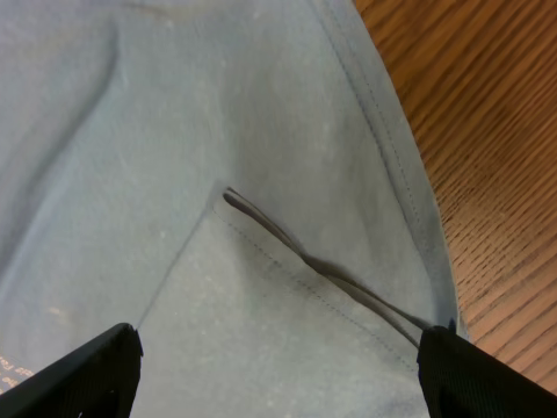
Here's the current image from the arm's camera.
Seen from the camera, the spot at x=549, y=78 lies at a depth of fifteen centimetres.
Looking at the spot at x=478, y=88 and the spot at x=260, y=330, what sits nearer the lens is the spot at x=478, y=88.
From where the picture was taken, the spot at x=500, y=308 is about eighteen centimetres away.
